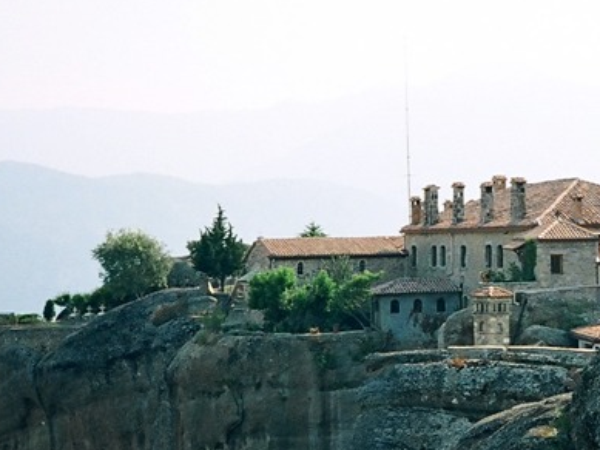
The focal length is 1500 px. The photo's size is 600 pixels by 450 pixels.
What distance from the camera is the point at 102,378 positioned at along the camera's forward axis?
66.0 m

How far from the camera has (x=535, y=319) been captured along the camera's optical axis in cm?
5341

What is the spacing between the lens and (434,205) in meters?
66.8

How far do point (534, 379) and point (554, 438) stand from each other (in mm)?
18473

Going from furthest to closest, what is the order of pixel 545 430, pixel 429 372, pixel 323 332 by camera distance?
pixel 323 332, pixel 429 372, pixel 545 430

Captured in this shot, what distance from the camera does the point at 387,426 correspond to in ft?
171

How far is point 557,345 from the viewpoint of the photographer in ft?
169

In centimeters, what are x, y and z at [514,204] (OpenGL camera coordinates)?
(871, 84, -6064)

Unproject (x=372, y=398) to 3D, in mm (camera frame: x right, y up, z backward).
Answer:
(2584, -6169, -53508)

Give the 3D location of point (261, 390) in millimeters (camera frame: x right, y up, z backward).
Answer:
(-1470, -6454, -59044)

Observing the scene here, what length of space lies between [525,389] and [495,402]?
4.59ft

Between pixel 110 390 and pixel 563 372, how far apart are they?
80.5 ft

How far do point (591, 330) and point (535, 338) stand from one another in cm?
237

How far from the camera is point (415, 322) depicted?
60087mm

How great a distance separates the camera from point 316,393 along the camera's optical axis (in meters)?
58.3

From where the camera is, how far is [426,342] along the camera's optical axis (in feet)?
191

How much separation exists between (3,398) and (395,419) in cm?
2565

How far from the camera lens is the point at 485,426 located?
34.1 metres

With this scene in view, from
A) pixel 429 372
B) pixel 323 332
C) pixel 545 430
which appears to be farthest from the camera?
pixel 323 332

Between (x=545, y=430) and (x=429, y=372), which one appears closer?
(x=545, y=430)

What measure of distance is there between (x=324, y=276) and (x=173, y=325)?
778 cm

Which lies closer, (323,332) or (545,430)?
(545,430)
